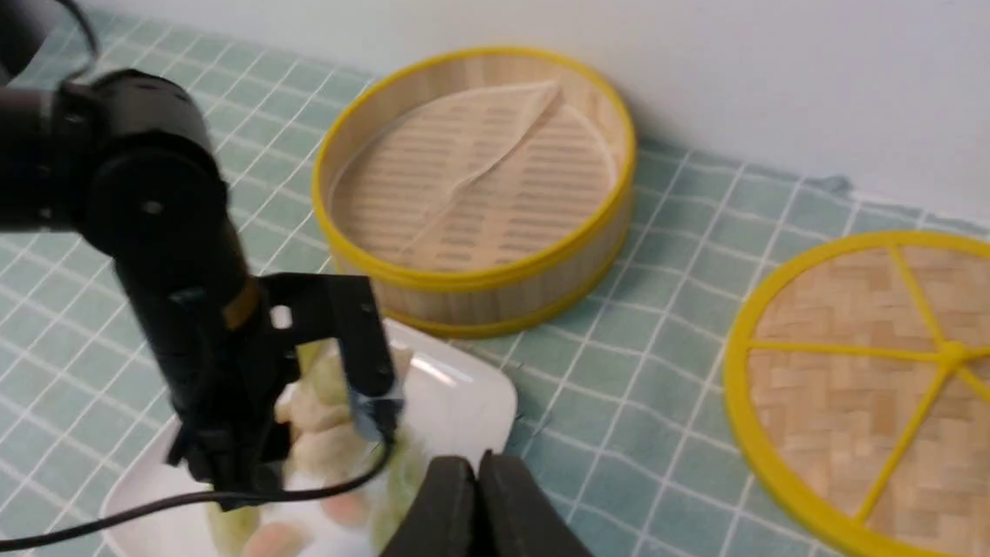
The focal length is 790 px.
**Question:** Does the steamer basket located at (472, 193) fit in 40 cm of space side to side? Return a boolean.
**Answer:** true

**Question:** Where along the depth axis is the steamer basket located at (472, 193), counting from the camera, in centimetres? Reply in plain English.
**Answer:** Along the camera's viewing axis, the steamer basket located at (472, 193) is 66.6 cm out.

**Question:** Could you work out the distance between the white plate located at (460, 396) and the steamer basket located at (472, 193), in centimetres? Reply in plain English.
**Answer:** The straight-line distance between the white plate located at (460, 396) and the steamer basket located at (472, 193) is 18.5 cm.

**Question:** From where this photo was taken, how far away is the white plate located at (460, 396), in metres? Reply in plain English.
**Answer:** Seen from the camera, the white plate located at (460, 396) lies at a depth of 0.577 m.

